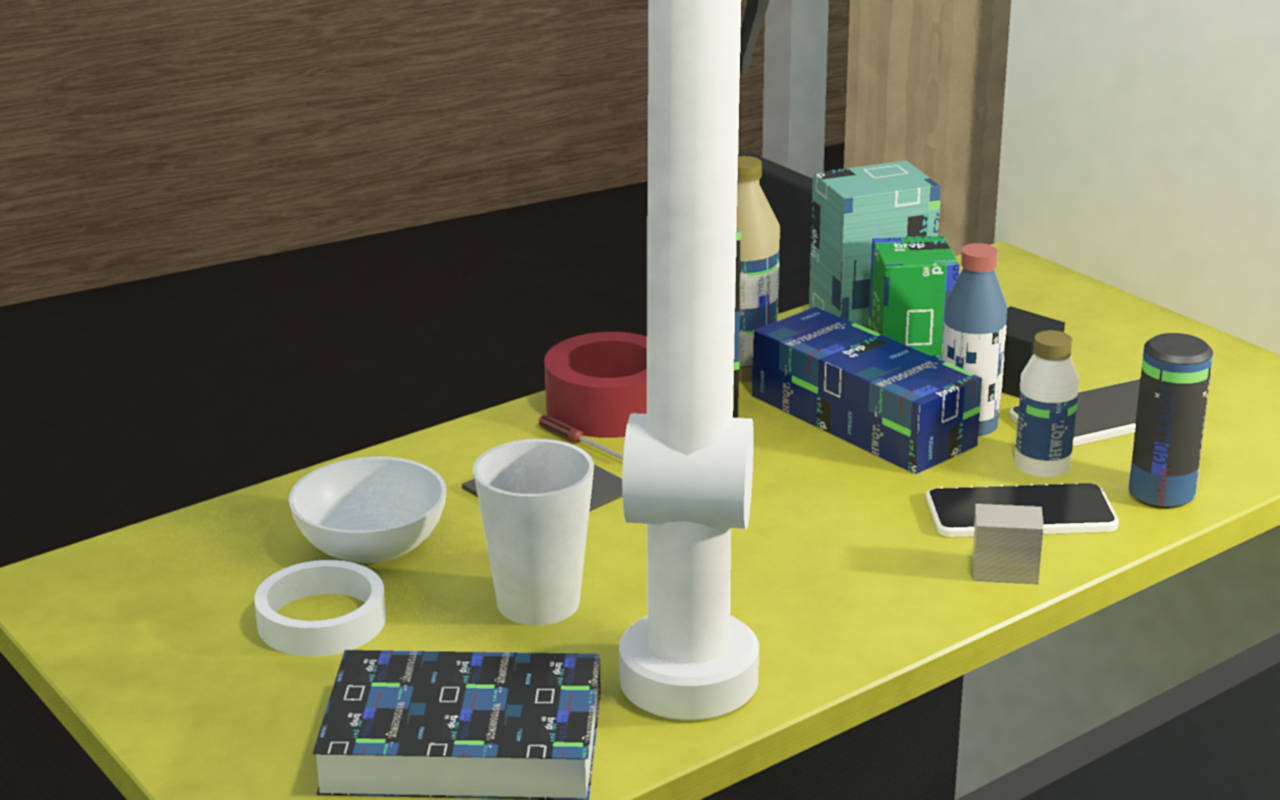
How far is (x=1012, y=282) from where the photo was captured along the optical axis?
2074mm

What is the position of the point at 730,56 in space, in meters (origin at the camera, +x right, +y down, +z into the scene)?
(0.055, -0.207, 1.261)

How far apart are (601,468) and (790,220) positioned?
179.1 cm

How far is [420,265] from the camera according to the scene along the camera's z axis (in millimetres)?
4585

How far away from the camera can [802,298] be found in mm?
3488

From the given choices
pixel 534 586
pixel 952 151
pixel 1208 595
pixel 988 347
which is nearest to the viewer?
pixel 534 586

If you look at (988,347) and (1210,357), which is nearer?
(1210,357)

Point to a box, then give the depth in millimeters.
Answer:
[867,389], 1731 millimeters

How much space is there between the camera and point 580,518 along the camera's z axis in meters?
1.49

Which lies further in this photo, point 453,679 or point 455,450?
point 455,450

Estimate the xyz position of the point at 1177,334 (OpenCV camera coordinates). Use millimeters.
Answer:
(423, -51, 1641)

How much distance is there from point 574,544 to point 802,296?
2.03 m

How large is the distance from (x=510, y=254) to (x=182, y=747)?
10.809ft

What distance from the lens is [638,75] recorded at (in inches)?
193.55

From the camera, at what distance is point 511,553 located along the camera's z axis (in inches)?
58.60

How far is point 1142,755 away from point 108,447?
2956 millimetres

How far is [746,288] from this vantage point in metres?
1.84

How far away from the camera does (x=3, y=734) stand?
119.08 inches
